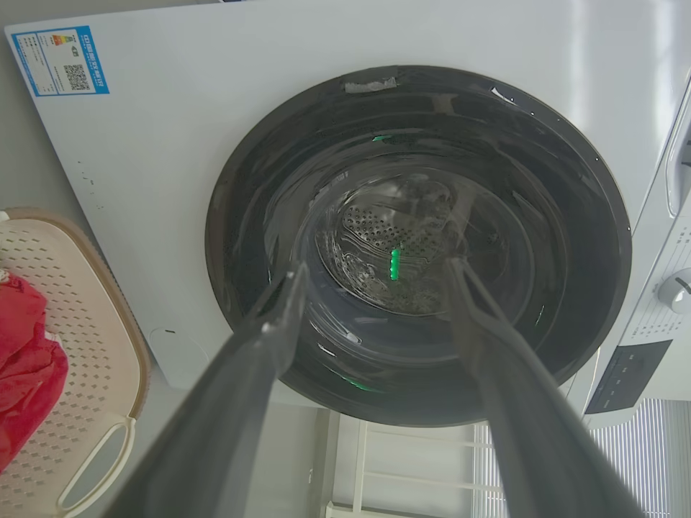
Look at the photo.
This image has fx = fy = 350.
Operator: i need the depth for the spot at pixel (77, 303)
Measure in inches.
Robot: The spot at pixel (77, 303) lies at roughly 18 inches from the camera.
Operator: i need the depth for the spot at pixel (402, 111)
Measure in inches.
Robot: The spot at pixel (402, 111) lies at roughly 13 inches from the camera.
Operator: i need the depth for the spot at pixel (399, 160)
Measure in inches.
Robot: The spot at pixel (399, 160) lies at roughly 15 inches from the camera.
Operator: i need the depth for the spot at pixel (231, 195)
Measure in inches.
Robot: The spot at pixel (231, 195) lies at roughly 17 inches from the camera.
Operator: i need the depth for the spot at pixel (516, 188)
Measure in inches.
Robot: The spot at pixel (516, 188) lies at roughly 14 inches from the camera.
